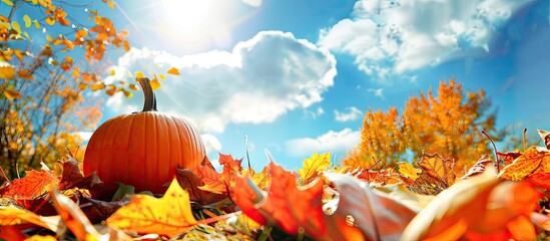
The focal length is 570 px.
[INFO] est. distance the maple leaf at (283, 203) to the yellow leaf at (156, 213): 0.140 meters.
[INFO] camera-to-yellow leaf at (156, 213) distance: 0.631 meters.
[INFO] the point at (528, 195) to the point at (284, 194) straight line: 0.239 meters.
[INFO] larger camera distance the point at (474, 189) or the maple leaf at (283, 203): The maple leaf at (283, 203).
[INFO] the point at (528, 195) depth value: 0.547 meters.
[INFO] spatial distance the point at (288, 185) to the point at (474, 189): 0.183 meters.
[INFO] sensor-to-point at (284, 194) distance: 0.605 meters.
